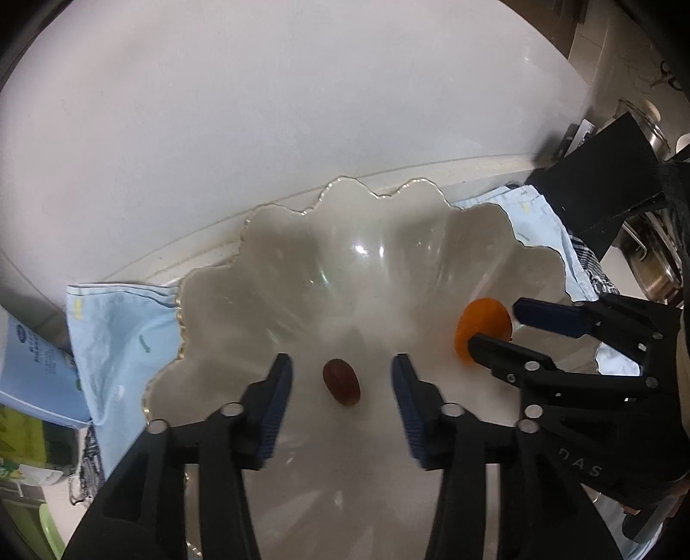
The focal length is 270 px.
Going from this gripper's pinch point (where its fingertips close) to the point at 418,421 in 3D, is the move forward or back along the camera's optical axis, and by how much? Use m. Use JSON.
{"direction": "back", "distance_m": 0.054}

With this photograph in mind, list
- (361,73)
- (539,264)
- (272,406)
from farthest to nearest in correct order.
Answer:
(539,264) → (361,73) → (272,406)

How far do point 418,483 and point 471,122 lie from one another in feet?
0.996

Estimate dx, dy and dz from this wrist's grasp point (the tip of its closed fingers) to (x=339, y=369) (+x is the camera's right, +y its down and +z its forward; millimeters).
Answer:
(-1, 12, 25)

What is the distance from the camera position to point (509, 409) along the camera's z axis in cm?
15.2

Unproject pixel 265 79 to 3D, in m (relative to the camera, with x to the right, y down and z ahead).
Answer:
(-0.039, -0.111, 0.100)

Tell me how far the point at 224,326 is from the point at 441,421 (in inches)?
4.66

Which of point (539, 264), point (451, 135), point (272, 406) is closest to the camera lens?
point (272, 406)

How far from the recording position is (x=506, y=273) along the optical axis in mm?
181

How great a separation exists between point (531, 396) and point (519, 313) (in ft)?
0.271

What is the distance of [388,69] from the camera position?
12.3 cm

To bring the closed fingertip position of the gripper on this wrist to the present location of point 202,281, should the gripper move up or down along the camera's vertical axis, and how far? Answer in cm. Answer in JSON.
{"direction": "up", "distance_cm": 4.1}

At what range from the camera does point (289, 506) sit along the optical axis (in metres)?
0.106

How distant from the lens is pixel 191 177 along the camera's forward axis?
0.124 meters

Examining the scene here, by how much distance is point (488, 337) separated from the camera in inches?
4.97

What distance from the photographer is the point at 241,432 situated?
7.2 centimetres

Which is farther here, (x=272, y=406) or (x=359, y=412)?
(x=359, y=412)

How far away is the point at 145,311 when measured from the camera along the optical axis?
149 mm

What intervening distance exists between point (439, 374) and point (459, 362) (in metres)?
0.018

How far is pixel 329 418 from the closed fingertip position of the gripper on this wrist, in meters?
0.047

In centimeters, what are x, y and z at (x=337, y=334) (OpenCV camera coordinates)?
(-0.3, 2.9, 17.8)

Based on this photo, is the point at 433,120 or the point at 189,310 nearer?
the point at 189,310

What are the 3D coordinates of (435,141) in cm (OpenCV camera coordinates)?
(8.4, -13.6, 19.9)

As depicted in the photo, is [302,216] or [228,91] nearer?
[228,91]

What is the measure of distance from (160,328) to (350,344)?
0.142 metres

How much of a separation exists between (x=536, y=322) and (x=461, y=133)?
187 mm

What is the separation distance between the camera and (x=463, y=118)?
187 millimetres
